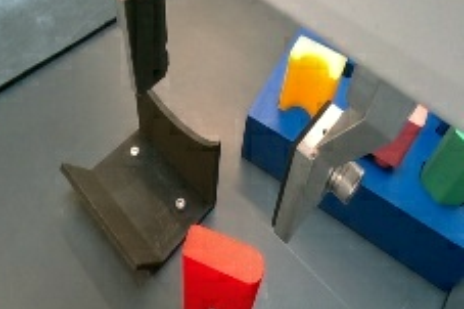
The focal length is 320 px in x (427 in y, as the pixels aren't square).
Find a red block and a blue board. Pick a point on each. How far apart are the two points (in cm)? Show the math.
Red block: pixel (223, 275), depth ≈ 20.2 cm
Blue board: pixel (391, 209), depth ≈ 29.2 cm
Gap across the image ≈ 16.5 cm
Depth gap = 29.2 − 20.2 = 9.0 cm
Total distance = √(gap across the image² + depth gap²) = √(16.5² + 9.0²) = 18.8 cm
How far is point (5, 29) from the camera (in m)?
0.416
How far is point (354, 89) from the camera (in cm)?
9.3
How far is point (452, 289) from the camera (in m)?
0.295
